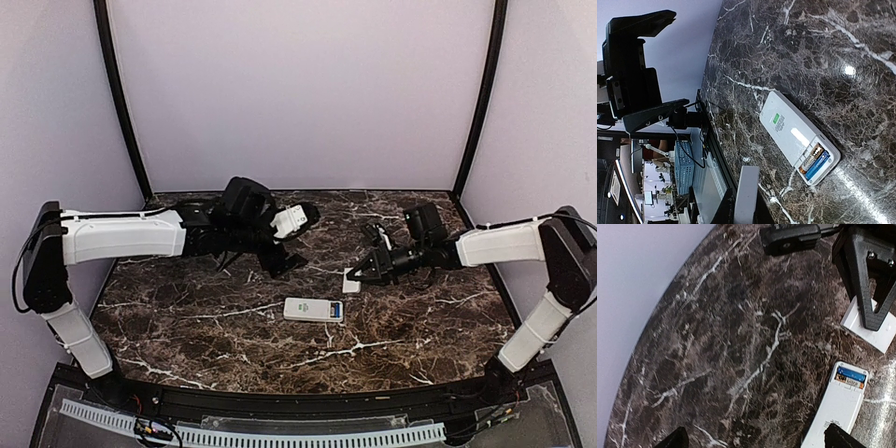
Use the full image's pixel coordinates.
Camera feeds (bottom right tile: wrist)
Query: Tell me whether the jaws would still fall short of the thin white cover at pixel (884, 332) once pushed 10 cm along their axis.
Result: No
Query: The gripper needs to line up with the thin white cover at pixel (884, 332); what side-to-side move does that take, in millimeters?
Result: 117 to the right
